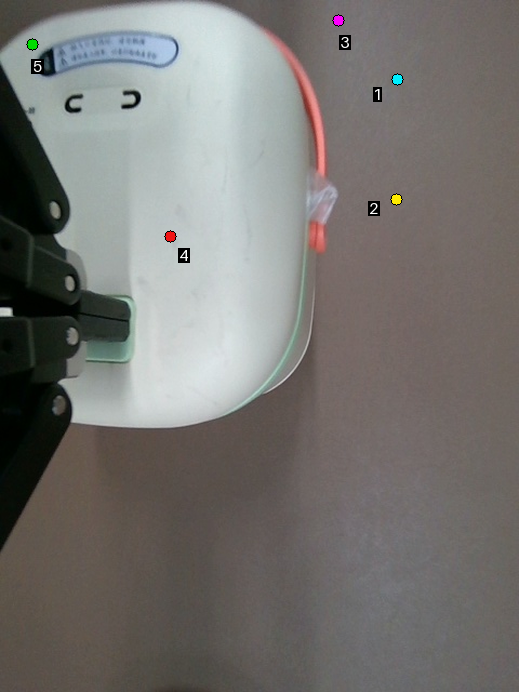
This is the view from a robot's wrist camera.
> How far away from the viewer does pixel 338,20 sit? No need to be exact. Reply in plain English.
Looking through the camera, pixel 338,20 is about 337 mm away.
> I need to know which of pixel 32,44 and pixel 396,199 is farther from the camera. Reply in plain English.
Measured from the camera, the farther of pixel 32,44 and pixel 396,199 is pixel 396,199.
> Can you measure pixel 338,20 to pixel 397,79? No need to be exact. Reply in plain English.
The Euclidean distance from pixel 338,20 to pixel 397,79 measures 71 mm.
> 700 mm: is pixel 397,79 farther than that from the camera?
No.
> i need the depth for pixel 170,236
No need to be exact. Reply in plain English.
The distance from the camera to pixel 170,236 comes out to 157 mm.
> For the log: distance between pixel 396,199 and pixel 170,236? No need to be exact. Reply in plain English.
The distance of pixel 396,199 from pixel 170,236 is about 232 mm.
